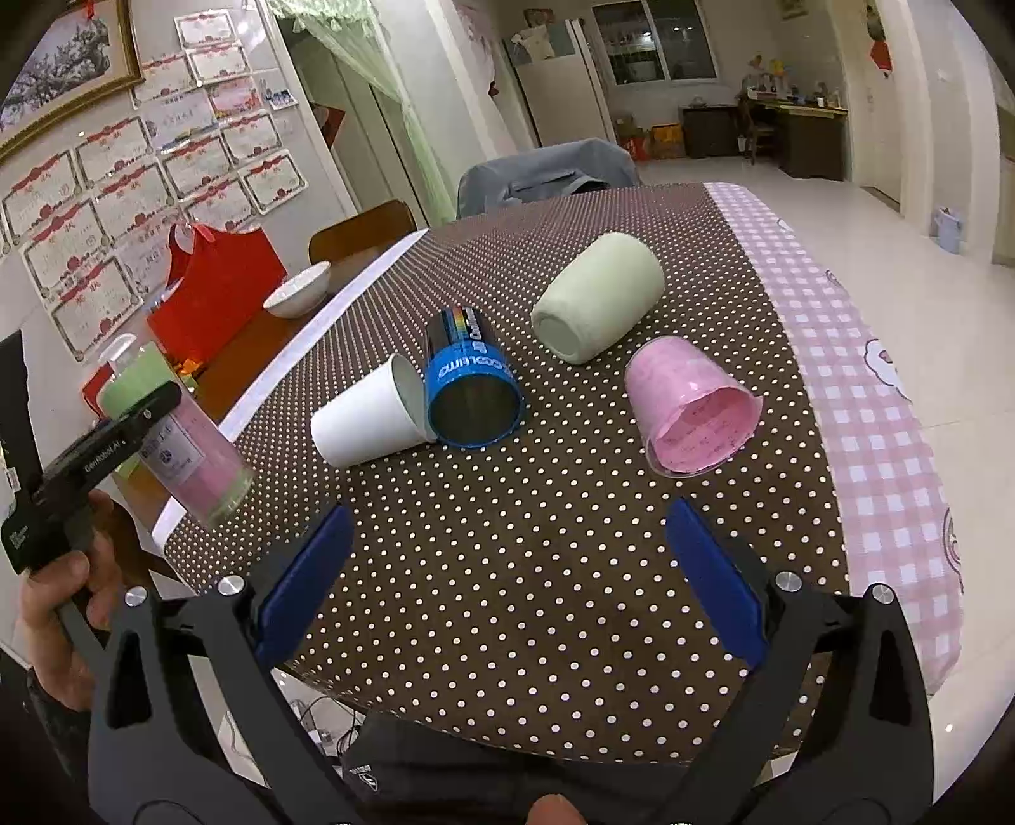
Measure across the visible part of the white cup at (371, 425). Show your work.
Actual size ≈ 6.0 cm
Opposite edges: (359, 381), (381, 457)
Size in pixels = √((381 − 359)² + (457 − 381)²) = 79 px
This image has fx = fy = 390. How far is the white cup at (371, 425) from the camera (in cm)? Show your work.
Depth = focal length × actual size / size in pixels = 390 × 6.0 / 79 = 29.6 cm
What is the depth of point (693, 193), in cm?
57.9
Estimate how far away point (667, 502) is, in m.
0.207
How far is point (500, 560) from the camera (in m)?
0.212
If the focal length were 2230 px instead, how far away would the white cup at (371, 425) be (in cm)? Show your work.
Depth = focal length × actual size / size in pixels = 2230 × 6.0 / 79 = 169.4 cm
